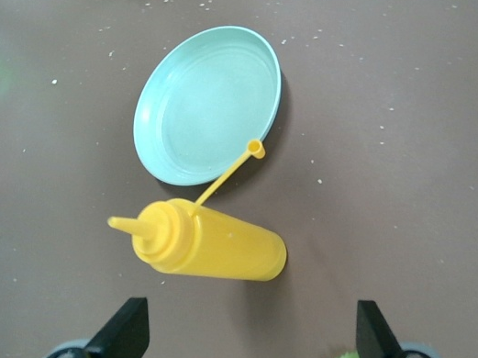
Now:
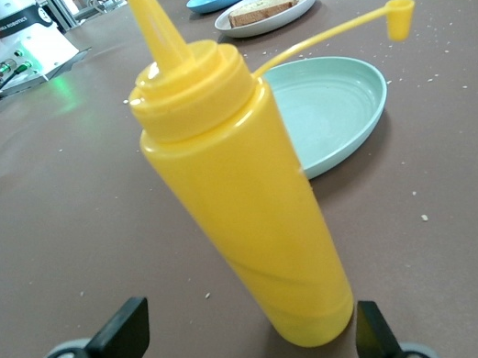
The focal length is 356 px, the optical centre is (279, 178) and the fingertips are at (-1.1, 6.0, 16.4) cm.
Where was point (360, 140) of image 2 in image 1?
[271, 123]
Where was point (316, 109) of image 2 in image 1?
[229, 81]
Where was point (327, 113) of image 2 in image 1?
[239, 85]
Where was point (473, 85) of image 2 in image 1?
[348, 43]
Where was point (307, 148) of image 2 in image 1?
[233, 129]
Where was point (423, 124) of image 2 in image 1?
[314, 91]
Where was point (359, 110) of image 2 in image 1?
[263, 80]
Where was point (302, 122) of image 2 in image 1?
[222, 100]
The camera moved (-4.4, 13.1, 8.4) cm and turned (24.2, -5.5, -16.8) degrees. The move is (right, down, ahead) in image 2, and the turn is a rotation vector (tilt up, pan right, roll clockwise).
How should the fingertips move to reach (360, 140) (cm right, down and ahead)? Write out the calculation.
Same point in image 1: (271, 123)
Lens distortion: small
With the camera's turn undone = (271, 123) rotated by (-24.2, 5.5, 16.8) degrees = (300, 279)
Disparity in y = 279 - 140 = 139 px
Pixels from centre = 279 - 178 = 101 px
Depth = (focal length * move down - pixels from centre * move ahead) / disparity = (356 * 13.1 - 101 * 8.4) / 139 = (4663.6 - 848.4) / 139 = 3815.2 / 139 = 27.4 cm
Right of the camera = (x - centre x) * depth / focal length = (360 - 279) * 27.4 / 356 = 6.2 cm
Down from the camera = (y - centre y) * depth / focal length = (140 - 178) * 27.4 / 356 = -2.9 cm
Offset = (right, down, depth) - fingertips = (6.2, -2.9, 27.4) - (-1.1, 6.0, 16.4) = (7.3, -8.9, 11.0) cm
Is that point where the fingertips would close? no
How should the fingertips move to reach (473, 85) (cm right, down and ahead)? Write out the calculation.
Same point in image 1: (348, 43)
Lens distortion: small
With the camera's turn undone = (348, 43) rotated by (-24.2, 5.5, 16.8) degrees = (393, 226)
Disparity in y = 226 - 85 = 141 px
Pixels from centre = 226 - 178 = 48 px
Depth = (focal length * move down - pixels from centre * move ahead) / disparity = (356 * 13.1 - 48 * 8.4) / 141 = (4663.6 - 403.2) / 141 = 4260.4 / 141 = 30.2 cm
Right of the camera ~ 16.7 cm
Down from the camera ~ -8.0 cm
Offset = (right, down, depth) - fingertips = (16.7, -8.0, 30.2) - (-1.1, 6.0, 16.4) = (17.8, -14.0, 13.8) cm
Is that point where the fingertips would close? no
